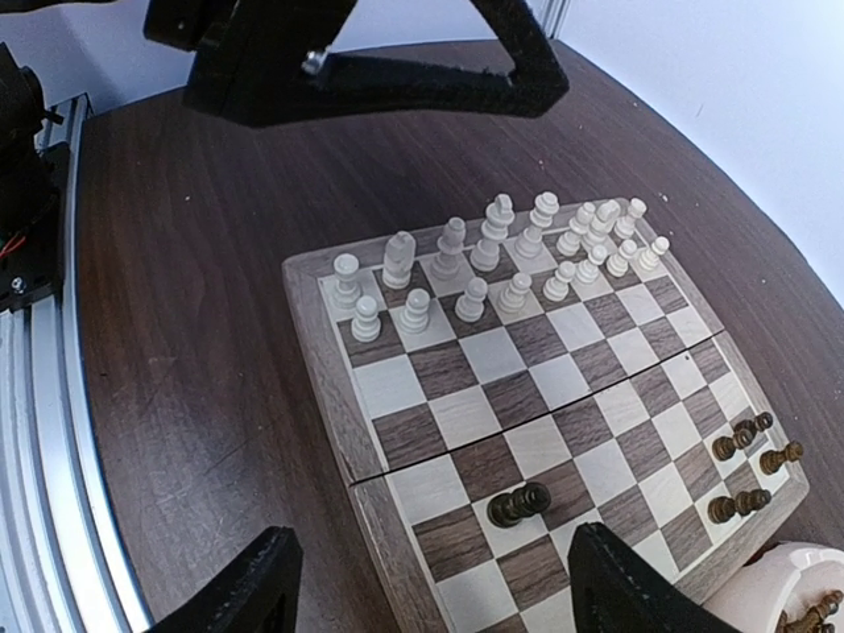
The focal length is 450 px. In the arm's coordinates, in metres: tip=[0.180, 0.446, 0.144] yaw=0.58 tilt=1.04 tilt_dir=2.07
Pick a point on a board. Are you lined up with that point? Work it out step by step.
Board: pixel (599, 394)
Going straight down, the gripper lands at: (403, 571)
Offset right in the picture: about 0.112 m
Offset up in the picture: about 0.094 m
Picture right, in the arm's axes = (cos(yaw), sin(yaw)) = (cos(0.58), sin(0.58)) = (0.836, 0.548)
Picture up, in the arm's axes = (-sin(yaw), cos(yaw)) = (-0.548, 0.836)
Move = offset right * picture right + offset up * picture up = 0.112 * (0.836, 0.548) + 0.094 * (-0.548, 0.836) = (0.042, 0.140) m
Target = tip + move = (0.180, 0.446) + (0.042, 0.140) = (0.222, 0.586) m
Length of the move = sqrt(0.042^2 + 0.140^2) = 0.146 m
Lined up (within 0.02 m)? 0.146 >= 0.02, so no
